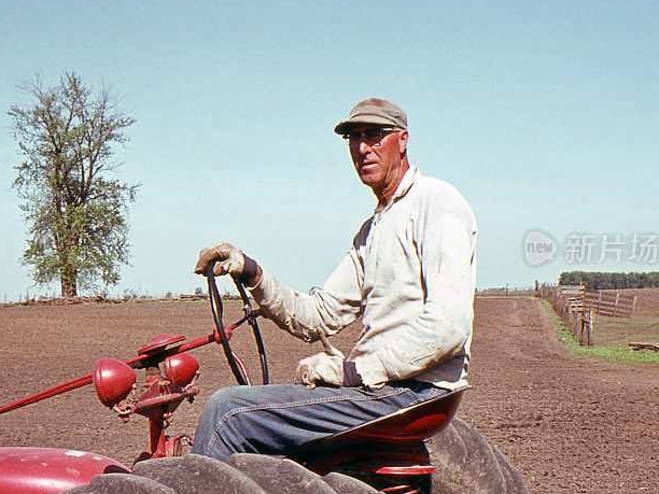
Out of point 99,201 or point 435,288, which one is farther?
point 99,201

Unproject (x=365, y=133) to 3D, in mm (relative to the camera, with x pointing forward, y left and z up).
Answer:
(2840, -132, 413)

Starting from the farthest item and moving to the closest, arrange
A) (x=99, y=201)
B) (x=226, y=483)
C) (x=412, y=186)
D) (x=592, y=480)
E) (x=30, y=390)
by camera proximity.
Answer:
(x=99, y=201) → (x=30, y=390) → (x=592, y=480) → (x=412, y=186) → (x=226, y=483)

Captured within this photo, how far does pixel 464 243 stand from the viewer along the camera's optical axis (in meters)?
2.45

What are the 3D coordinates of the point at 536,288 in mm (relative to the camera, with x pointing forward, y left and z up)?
(72789, -19441, -3942)

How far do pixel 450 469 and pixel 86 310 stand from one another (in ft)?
79.6

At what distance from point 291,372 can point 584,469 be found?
256 inches

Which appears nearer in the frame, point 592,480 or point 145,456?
point 145,456

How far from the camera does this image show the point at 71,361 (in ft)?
46.0

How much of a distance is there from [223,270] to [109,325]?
1896 centimetres

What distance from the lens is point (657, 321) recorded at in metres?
37.2

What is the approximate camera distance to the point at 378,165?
285 cm

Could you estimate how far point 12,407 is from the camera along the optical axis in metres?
2.77

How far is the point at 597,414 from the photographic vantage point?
395 inches

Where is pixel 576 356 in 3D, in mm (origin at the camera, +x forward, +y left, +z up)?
(18628, -5933, -2638)

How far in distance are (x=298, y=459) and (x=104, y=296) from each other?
30.9 meters

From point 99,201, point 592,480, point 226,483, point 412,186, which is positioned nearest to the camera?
point 226,483

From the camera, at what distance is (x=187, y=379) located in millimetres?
2949

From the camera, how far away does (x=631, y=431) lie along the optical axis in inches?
353

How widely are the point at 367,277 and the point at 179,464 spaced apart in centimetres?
97

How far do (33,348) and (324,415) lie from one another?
14709 millimetres

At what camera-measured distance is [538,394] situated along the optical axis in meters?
11.7

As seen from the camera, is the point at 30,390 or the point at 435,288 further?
the point at 30,390
